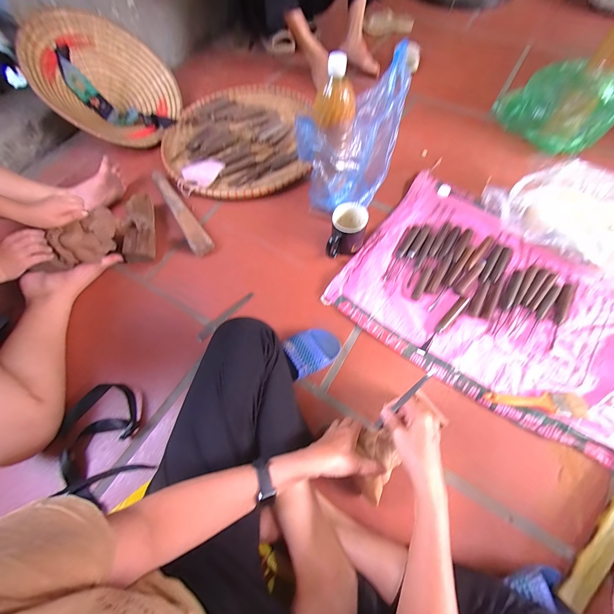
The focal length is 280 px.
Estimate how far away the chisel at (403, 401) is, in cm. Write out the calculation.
Opposite edges: (430, 372), (375, 427)
Real span ≈ 12.5 cm
Span in pixels = √((430 − 375)² + (427 − 372)²) = 78 px
Distance = focal length × real span ÷ span in pixels = 280 × 12.5 ÷ 78 = 44.9 cm
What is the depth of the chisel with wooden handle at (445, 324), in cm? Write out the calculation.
Opposite edges: (466, 297), (419, 353)
Real span ≈ 16.0 cm
Span in pixels = √((466 − 419)² + (353 − 297)²) = 73 px
Distance = focal length × real span ÷ span in pixels = 280 × 16.0 ÷ 73 = 61.4 cm
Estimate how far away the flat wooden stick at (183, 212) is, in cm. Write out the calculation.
Opposite edges: (152, 173), (210, 252)
Real span ≈ 26.5 cm
Span in pixels = √((210 − 152)² + (252 − 173)²) = 98 px
Distance = focal length × real span ÷ span in pixels = 280 × 26.5 ÷ 98 = 75.7 cm
